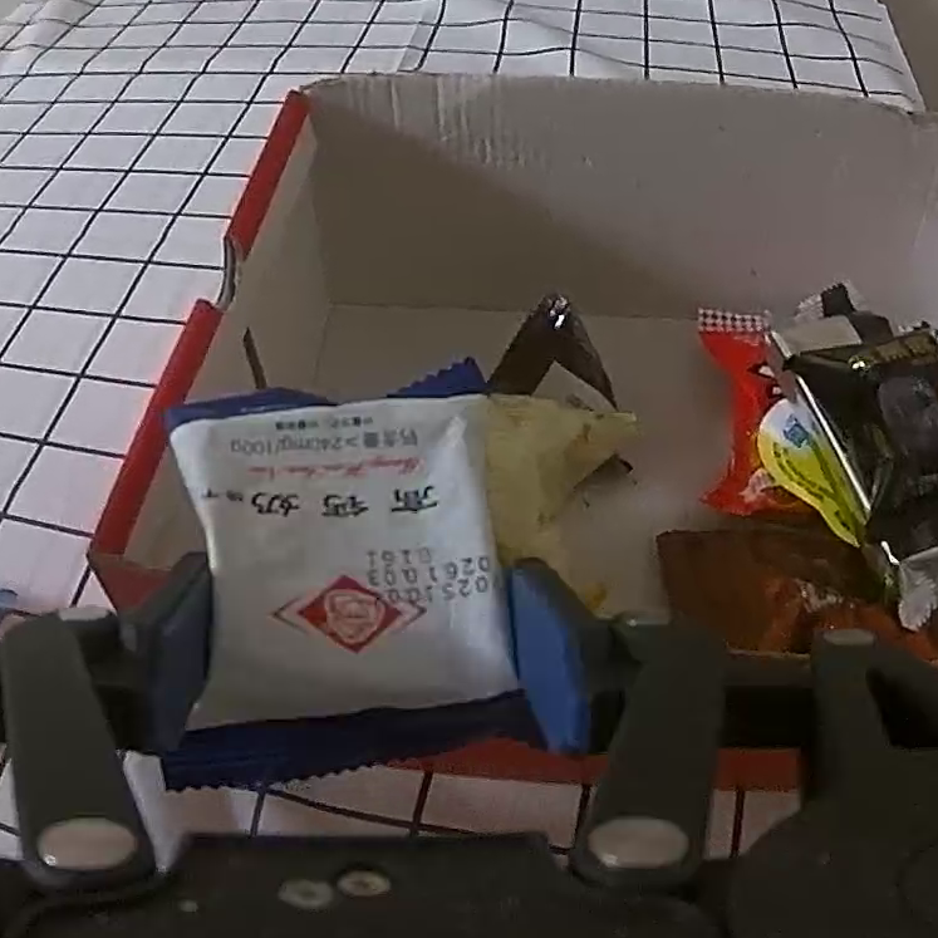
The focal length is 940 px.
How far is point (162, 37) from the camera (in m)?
0.636
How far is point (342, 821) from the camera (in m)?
0.252
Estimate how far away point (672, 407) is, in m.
0.349
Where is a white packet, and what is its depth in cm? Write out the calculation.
Pixel: (348, 525)
Opposite edges: (213, 570), (493, 545)
Size in pixels = sqrt((493 - 213)^2 + (570 - 545)^2) = 281 px
Real size ≈ 4.2 cm
Distance from the camera = focal length * real size / size in pixels = 940 * 4.2 / 281 = 14.0 cm
